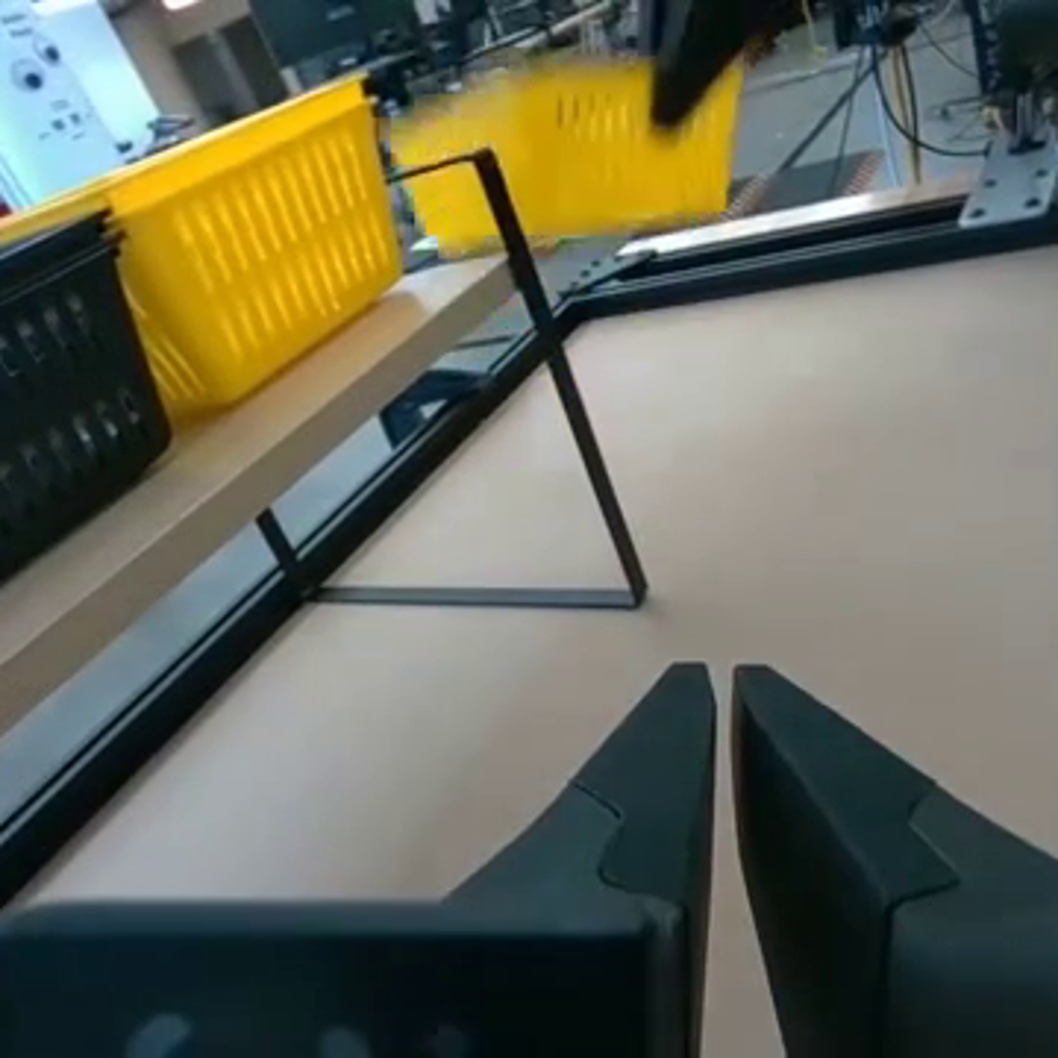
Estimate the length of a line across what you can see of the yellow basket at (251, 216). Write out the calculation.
Actual size ≈ 6.7 cm
Edges: (102, 180), (198, 411)
Size in pixels = √((198 − 102)² + (411 − 180)²) = 250 px
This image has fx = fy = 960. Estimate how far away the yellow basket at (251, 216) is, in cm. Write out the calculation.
Depth = focal length × actual size / size in pixels = 960 × 6.7 / 250 = 25.7 cm
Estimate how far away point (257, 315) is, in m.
0.287
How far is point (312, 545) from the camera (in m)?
0.524
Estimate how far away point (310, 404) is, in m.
0.267
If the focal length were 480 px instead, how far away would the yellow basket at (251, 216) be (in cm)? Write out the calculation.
Depth = focal length × actual size / size in pixels = 480 × 6.7 / 250 = 12.9 cm
